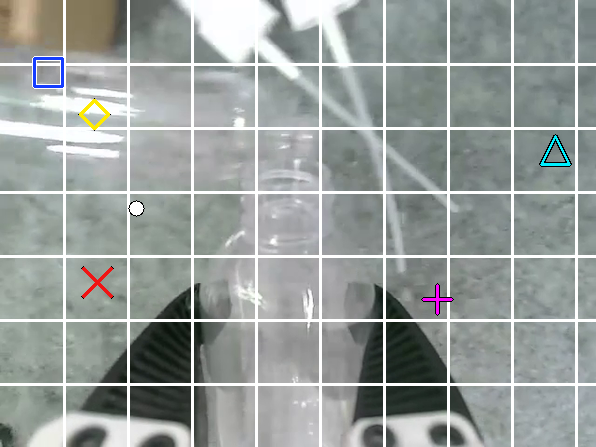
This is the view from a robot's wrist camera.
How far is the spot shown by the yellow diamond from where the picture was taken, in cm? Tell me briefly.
I'd say 16.6 cm.
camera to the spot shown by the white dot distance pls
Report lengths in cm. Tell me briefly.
It's roughly 18.0 cm from the lens.
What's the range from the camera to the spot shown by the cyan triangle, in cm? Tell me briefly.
17.4 cm from the camera.
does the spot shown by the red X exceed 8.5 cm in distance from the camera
yes
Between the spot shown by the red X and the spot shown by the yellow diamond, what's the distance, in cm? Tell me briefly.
~7.5 cm
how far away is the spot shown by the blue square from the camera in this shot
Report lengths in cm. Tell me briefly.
Roughly 16.0 cm from the viewpoint.
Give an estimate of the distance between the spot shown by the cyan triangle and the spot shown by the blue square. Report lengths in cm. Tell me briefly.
~20.3 cm
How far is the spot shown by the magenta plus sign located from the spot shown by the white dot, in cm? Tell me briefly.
~14.2 cm
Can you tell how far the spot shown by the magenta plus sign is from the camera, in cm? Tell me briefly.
Roughly 19.9 cm from the viewpoint.
